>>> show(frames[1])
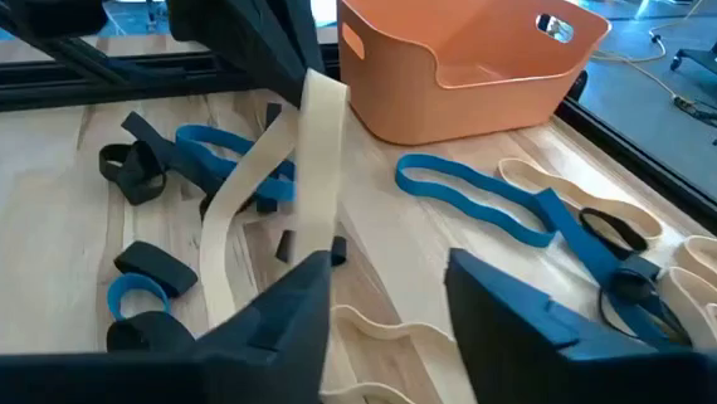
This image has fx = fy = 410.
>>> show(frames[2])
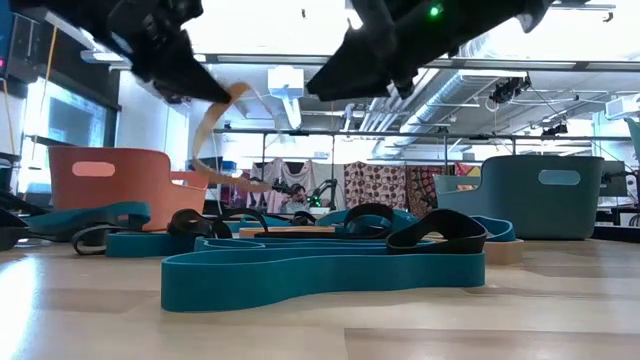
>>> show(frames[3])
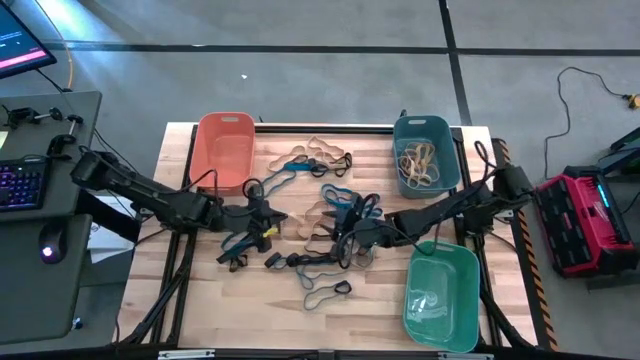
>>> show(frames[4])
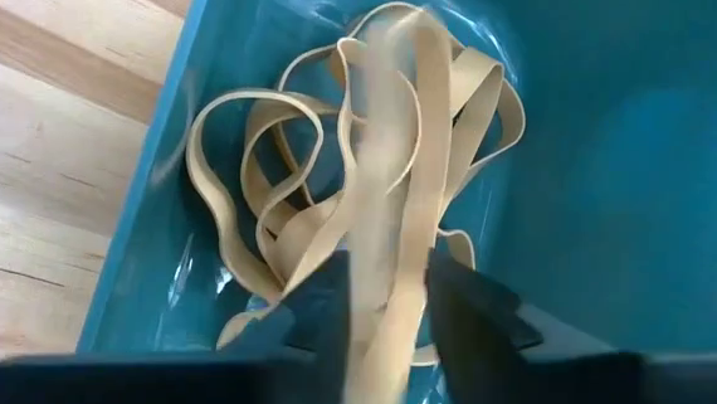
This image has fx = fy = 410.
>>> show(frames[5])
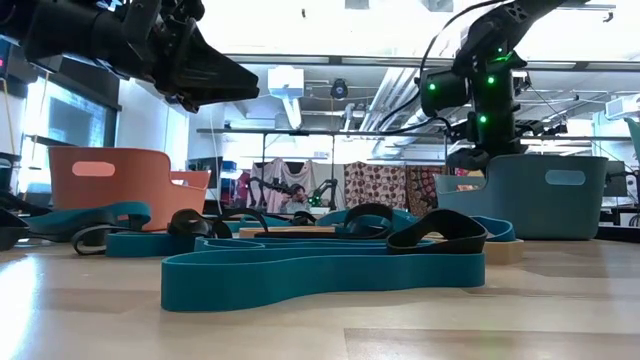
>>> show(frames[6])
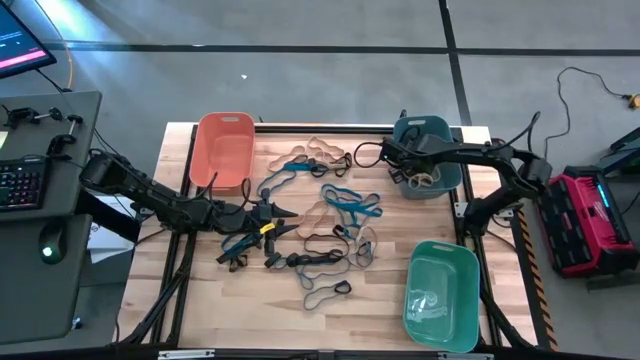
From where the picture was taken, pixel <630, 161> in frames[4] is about eighteen centimetres away.
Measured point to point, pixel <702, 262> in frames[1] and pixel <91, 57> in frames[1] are sixty centimetres apart.
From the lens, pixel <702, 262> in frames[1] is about thirty-three centimetres away.
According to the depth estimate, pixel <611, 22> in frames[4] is nineteen centimetres from the camera.
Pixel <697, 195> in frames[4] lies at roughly sixteen centimetres from the camera.
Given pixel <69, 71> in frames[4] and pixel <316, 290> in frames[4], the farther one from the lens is pixel <69, 71> in frames[4].
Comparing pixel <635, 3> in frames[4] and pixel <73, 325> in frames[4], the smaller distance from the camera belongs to pixel <73, 325> in frames[4].
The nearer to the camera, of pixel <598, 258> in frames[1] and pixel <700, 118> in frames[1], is pixel <598, 258> in frames[1].
